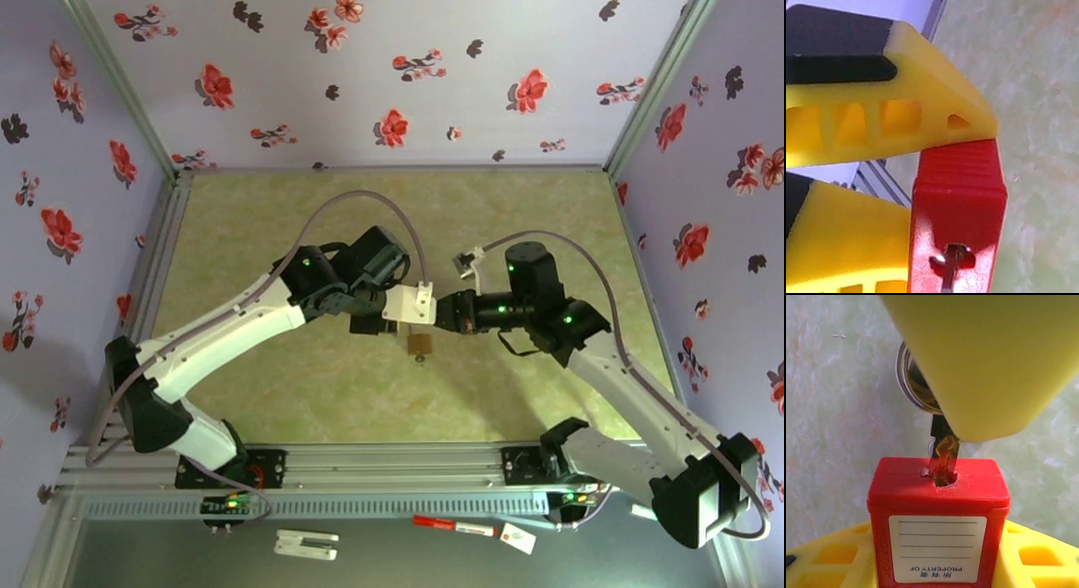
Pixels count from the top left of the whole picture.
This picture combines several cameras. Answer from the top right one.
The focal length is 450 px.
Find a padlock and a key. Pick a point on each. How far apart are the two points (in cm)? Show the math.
Padlock: at (956, 222), depth ≈ 9.7 cm
Key: at (943, 291), depth ≈ 9.9 cm
Offset across the image ≈ 1.6 cm
Depth offset = 9.9 - 9.7 = 0.2 cm
Distance = sqrt(offset across the image^2 + depth offset^2) = sqrt(1.6^2 + 0.2^2) = 1.6 cm
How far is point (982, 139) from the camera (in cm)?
11.3
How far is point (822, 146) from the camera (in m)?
0.10
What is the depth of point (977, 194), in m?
0.09
